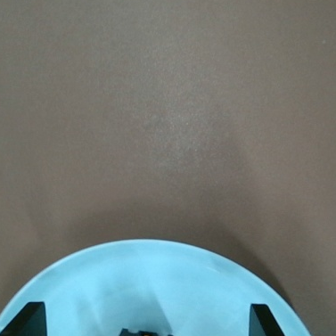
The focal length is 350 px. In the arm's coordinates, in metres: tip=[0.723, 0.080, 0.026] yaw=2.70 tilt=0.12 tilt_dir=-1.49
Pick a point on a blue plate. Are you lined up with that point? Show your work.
Blue plate: at (149, 277)
Going straight down, the gripper lands at: (153, 306)
Error right in the image: about -0.001 m
Error up in the image: about 0.017 m
Image right, in the arm's axes = (cos(yaw), sin(yaw)) = (cos(2.70), sin(2.70)) = (-0.904, 0.427)
Image up, in the arm's axes = (-sin(yaw), cos(yaw)) = (-0.427, -0.904)
Move = error right * image right + error up * image up = -0.001 * (-0.904, 0.427) + 0.017 * (-0.427, -0.904) = (-0.006, -0.016) m
Target = tip + move = (0.723, 0.080) + (-0.006, -0.016) = (0.717, 0.064) m
Length of the move = sqrt((-0.006)^2 + (-0.016)^2) = 0.017 m
Lined up (within 0.02 m)? 0.017 < 0.02, so yes
